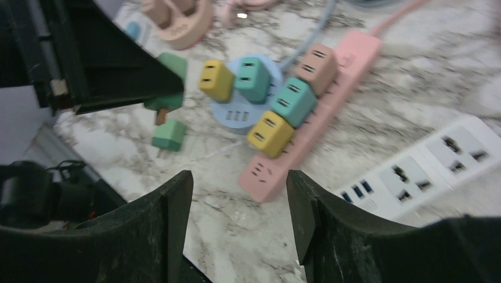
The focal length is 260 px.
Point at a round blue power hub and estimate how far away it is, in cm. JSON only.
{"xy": [237, 114], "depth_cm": 33.5}
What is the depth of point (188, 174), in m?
0.14
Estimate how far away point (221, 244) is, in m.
0.33
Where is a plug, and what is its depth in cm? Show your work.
Pixel: (253, 79)
Edge pixels: (247, 100), (259, 58)
Span in pixels = √((259 − 247)² + (100 − 58)²) = 44 px
Actual span ≈ 4.9 cm
Distance from the camera = focal length × actual span ÷ span in pixels = 260 × 4.9 ÷ 44 = 29.0 cm
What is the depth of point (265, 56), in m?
0.34
